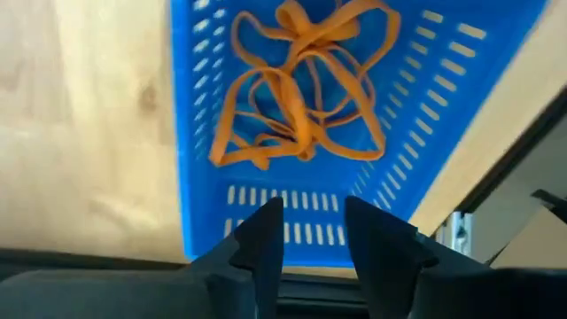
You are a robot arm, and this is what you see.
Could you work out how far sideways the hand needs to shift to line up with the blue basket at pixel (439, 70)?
Looks like 0.057 m right.
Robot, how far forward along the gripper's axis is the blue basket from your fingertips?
Estimated 0.034 m.
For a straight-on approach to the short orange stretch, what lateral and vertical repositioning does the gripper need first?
Move 0.002 m left and 0.019 m up.
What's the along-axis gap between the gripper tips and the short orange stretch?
Approx. 0.048 m.
